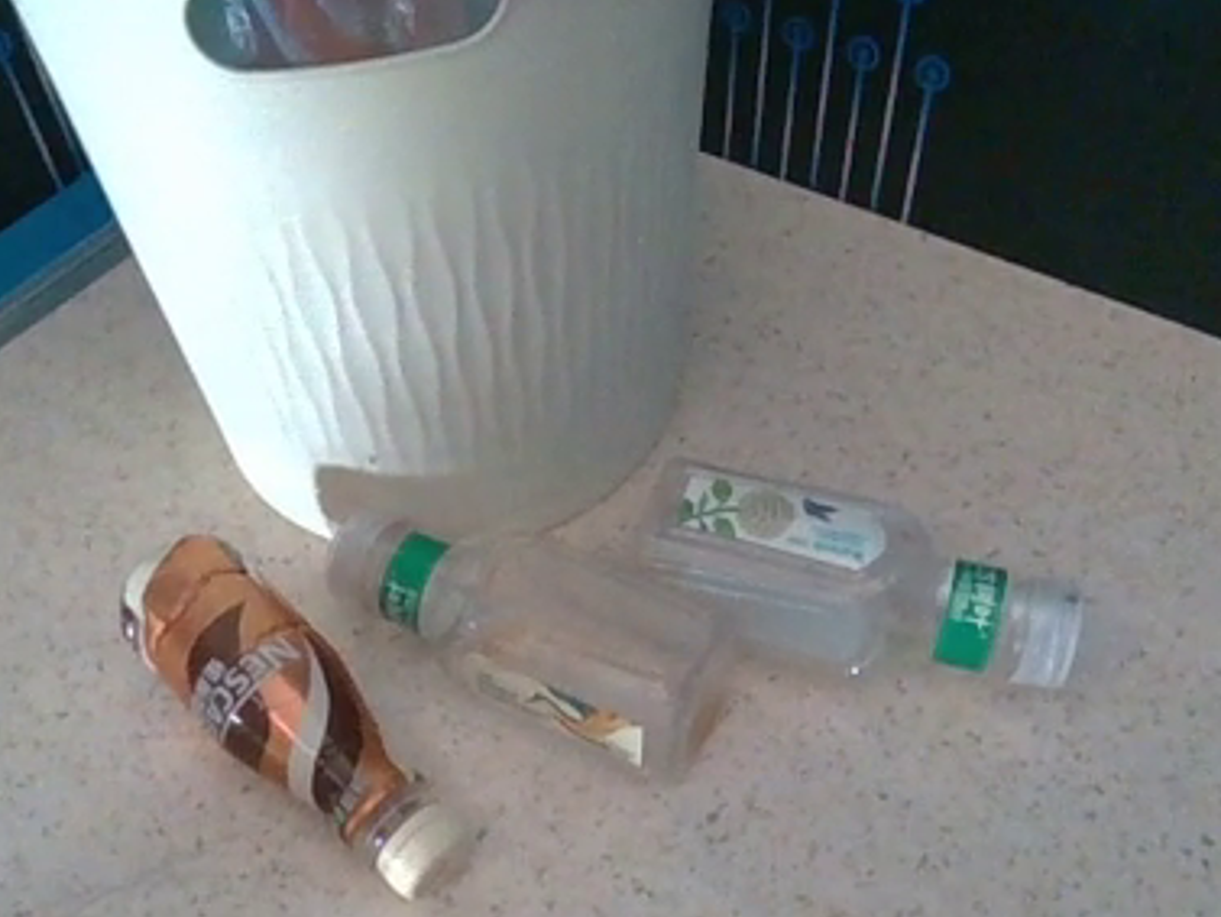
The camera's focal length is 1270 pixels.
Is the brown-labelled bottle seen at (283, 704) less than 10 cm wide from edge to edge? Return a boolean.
true
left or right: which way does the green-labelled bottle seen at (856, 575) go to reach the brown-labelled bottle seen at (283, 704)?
left
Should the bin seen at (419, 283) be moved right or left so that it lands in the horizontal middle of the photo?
right
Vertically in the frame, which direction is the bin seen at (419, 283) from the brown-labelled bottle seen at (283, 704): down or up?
up
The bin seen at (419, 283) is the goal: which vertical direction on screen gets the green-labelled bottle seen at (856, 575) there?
up
